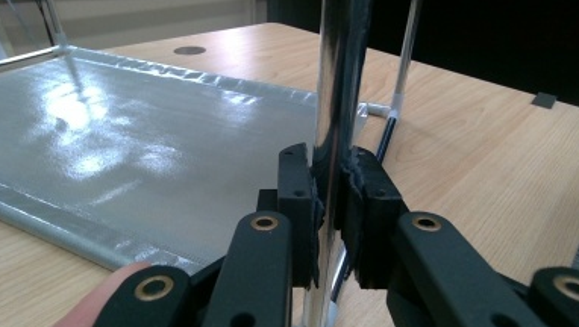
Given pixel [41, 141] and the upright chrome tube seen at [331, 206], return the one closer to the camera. upright chrome tube seen at [331, 206]
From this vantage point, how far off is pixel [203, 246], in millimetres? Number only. 194
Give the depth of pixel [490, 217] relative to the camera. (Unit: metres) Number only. 0.223
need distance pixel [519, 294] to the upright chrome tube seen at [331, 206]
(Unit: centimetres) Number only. 4.7
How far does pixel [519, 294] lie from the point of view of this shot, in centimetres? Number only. 6.1
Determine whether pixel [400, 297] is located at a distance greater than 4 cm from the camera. yes
